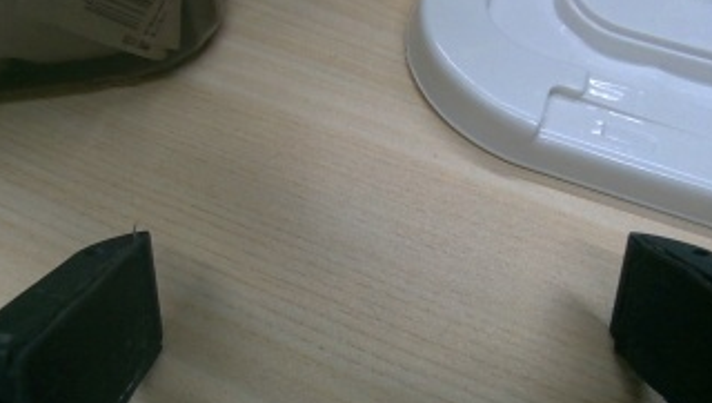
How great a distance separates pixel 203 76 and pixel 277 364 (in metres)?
0.08

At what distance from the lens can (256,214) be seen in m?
0.11

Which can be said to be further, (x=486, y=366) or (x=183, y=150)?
(x=183, y=150)

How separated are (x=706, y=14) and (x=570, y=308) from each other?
0.280 ft

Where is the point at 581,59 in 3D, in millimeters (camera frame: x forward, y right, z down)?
(123, 56, -35)

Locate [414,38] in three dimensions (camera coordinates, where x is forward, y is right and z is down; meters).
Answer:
(0.128, 0.015, -0.042)

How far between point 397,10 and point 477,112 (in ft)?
0.16

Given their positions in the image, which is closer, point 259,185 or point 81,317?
point 81,317

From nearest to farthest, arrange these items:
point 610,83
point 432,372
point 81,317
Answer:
1. point 81,317
2. point 432,372
3. point 610,83

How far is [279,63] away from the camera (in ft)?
0.43

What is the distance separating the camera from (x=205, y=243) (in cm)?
10.6

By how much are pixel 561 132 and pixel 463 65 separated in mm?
27

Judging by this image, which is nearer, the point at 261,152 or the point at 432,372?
the point at 432,372

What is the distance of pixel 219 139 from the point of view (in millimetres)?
120

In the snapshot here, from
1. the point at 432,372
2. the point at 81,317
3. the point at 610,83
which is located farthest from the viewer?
the point at 610,83

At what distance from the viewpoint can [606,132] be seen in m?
0.11

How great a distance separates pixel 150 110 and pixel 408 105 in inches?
2.62

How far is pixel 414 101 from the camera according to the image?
12.7 centimetres

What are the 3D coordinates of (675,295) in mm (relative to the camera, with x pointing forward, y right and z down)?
(74, 49, 14)

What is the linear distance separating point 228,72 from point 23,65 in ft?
0.16

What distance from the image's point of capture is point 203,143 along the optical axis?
0.390ft

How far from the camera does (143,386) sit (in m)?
0.09

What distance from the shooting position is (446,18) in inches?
4.85
